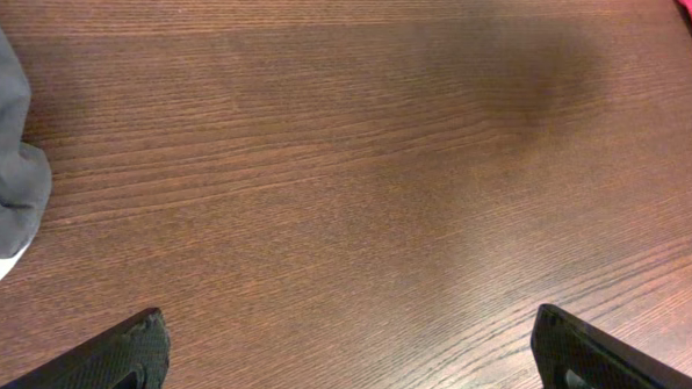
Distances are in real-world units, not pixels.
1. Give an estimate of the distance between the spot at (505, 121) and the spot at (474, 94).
The distance is about 36 mm.
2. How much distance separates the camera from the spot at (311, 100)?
253 mm or so.
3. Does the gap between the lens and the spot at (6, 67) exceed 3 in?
yes
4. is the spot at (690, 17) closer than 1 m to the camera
yes
